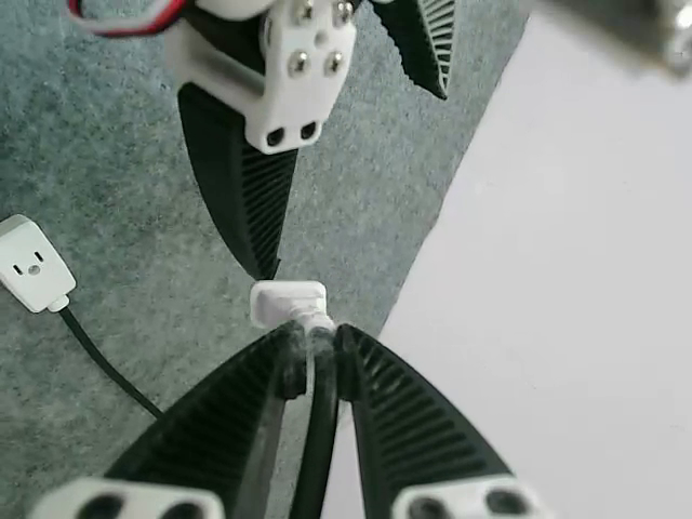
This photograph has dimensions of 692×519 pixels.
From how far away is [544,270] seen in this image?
0.498 metres

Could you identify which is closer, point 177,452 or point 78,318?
point 177,452

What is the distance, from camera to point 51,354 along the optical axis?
301 mm

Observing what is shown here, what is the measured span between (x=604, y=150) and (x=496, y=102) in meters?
0.149

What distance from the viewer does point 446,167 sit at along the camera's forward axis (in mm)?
572

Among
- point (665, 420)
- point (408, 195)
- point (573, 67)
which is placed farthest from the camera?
point (573, 67)

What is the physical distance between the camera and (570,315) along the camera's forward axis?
18.51 inches

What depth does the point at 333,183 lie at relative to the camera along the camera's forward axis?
0.443m

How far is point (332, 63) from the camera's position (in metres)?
0.108

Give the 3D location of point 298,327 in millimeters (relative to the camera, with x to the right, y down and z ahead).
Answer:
(-15, 18, 129)

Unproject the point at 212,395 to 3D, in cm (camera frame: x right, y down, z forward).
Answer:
(-2.9, 2.7, 9.9)

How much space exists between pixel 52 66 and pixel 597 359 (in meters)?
0.466

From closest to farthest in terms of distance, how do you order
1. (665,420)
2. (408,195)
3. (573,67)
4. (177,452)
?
1. (177,452)
2. (665,420)
3. (408,195)
4. (573,67)

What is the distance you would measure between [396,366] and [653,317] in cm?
41.3

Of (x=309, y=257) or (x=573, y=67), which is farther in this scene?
(x=573, y=67)

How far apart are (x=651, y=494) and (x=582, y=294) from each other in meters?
0.176

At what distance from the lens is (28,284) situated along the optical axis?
0.867 feet

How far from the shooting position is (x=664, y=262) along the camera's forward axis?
448mm

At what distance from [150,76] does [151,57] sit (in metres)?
0.011

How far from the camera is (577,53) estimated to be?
57.2 centimetres

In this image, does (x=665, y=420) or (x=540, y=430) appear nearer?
(x=665, y=420)

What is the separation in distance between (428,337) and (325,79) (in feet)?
1.477

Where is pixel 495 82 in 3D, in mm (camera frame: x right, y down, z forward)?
(171, -219, 604)
